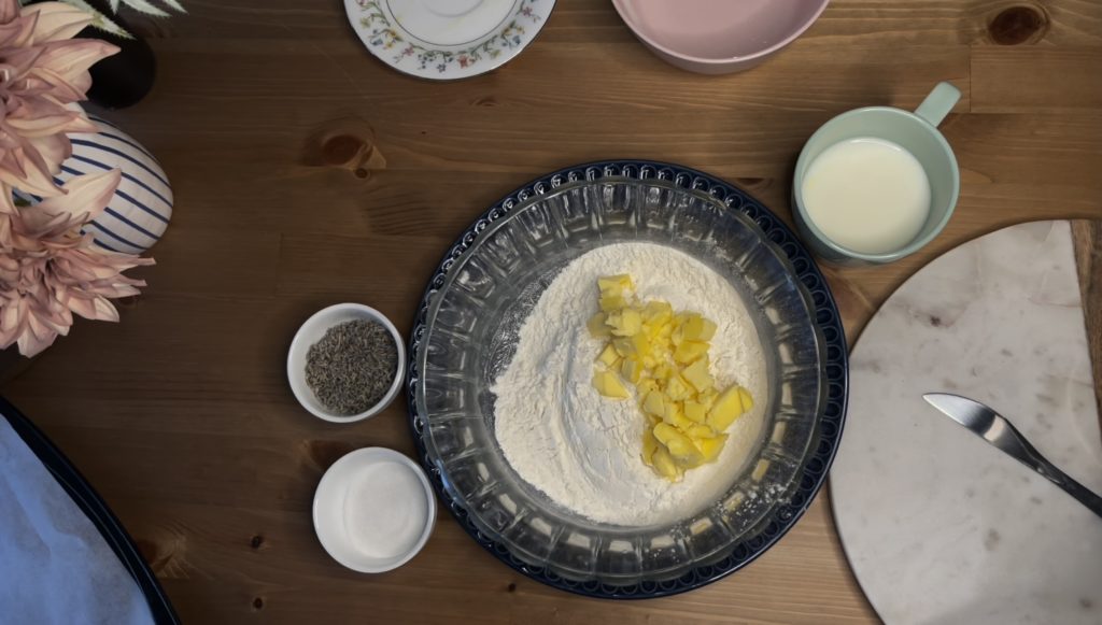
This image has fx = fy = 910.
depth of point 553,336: 23.9 in
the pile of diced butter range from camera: 22.0 in
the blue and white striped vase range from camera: 23.6 in
